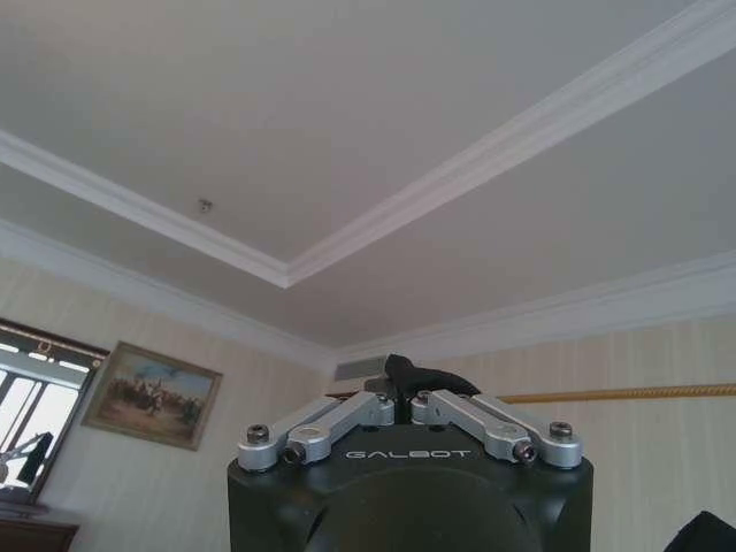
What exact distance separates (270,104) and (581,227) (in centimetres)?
134.7

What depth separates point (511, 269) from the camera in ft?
7.463

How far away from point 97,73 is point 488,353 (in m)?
2.374

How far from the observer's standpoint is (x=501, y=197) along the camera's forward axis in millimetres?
1783

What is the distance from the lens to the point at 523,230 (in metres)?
1.962

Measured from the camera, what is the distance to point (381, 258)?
2.426 meters

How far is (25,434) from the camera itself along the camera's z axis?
2.839 meters

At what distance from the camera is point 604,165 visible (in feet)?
5.038

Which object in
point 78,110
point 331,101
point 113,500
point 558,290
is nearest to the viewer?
point 331,101

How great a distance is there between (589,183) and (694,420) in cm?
99.1

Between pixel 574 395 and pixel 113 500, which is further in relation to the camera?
pixel 113 500

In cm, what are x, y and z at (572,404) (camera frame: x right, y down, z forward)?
(96.2, 57.9, 214.3)

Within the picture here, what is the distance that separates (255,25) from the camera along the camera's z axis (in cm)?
147.2

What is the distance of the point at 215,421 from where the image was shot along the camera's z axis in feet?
11.639

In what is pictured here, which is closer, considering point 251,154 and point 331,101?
point 331,101

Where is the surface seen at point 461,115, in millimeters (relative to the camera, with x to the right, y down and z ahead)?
(339, -613, 1661)

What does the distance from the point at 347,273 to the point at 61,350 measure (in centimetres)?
204.5

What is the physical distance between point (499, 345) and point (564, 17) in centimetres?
179.6

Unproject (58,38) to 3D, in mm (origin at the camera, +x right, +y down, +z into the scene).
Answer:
(-1152, -903, 1667)

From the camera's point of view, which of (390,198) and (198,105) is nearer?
(198,105)

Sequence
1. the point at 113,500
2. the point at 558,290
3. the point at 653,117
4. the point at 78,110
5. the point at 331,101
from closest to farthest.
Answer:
the point at 653,117 → the point at 331,101 → the point at 78,110 → the point at 558,290 → the point at 113,500

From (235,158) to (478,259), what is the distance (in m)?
1.263

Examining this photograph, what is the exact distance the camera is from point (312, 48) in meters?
1.512
